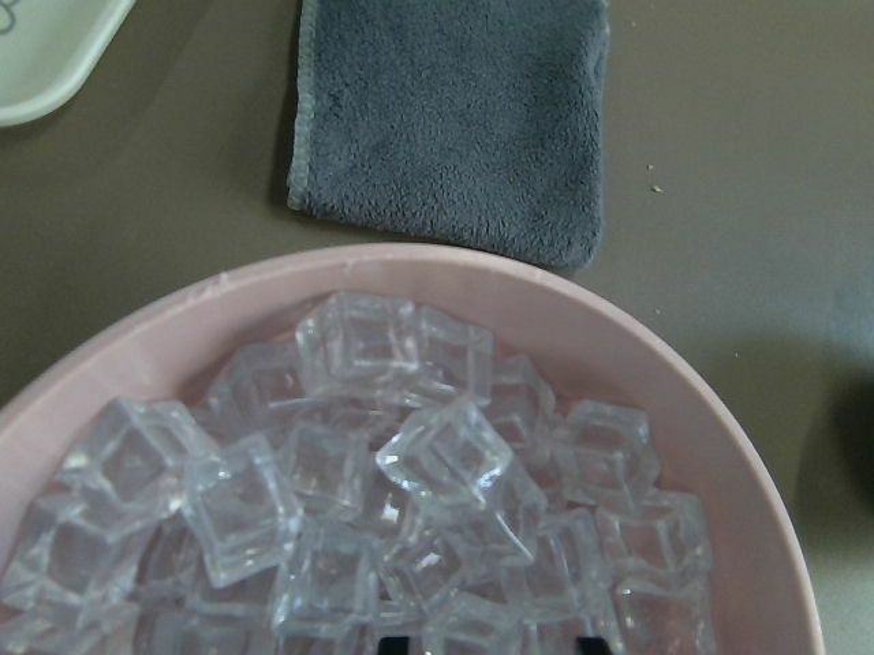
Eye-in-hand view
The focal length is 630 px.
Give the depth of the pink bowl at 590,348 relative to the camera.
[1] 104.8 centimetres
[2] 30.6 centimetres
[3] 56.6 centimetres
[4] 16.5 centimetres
4
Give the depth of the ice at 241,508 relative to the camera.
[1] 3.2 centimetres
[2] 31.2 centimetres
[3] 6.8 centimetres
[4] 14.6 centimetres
4
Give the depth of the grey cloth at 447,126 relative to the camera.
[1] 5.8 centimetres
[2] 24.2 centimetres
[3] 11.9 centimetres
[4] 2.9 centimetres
2
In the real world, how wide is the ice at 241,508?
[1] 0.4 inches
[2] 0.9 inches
2
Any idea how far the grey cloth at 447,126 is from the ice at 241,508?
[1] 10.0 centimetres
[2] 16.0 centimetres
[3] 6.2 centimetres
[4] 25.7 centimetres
2
